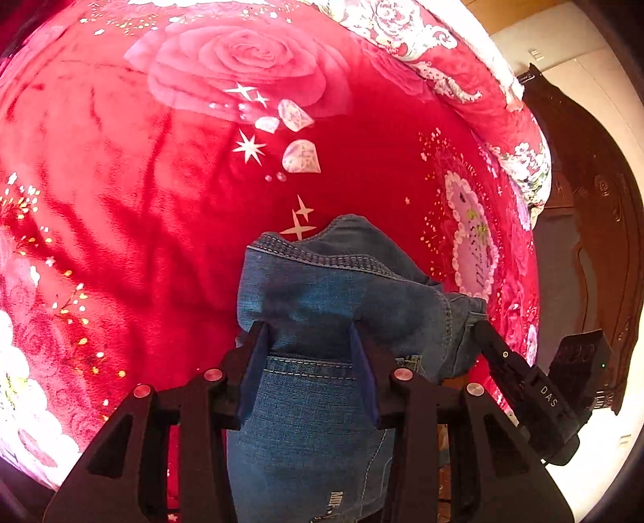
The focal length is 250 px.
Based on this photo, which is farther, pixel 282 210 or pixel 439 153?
pixel 439 153

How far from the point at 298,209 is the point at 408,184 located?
145 mm

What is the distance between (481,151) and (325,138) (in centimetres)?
56.3

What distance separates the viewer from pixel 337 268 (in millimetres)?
125

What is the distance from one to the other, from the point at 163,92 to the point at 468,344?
12.37 inches

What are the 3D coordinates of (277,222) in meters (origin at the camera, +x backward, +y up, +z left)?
(-0.165, 0.028, 0.022)

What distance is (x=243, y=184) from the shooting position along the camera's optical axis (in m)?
0.16

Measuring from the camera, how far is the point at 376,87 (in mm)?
272

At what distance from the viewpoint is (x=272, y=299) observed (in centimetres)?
12.6

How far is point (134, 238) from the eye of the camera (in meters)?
0.13

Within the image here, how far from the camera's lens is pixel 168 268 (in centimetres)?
13.6

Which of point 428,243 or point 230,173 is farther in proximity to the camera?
point 428,243

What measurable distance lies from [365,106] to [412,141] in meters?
0.08

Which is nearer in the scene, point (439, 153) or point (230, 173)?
point (230, 173)

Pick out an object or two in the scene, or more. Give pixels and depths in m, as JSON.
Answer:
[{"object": "red rose-print blanket", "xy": [121, 201], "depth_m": 0.122}]

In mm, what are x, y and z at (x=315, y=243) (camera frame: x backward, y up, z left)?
(-149, 12, -3)

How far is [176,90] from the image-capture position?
13.3cm

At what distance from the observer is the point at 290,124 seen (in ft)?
0.59
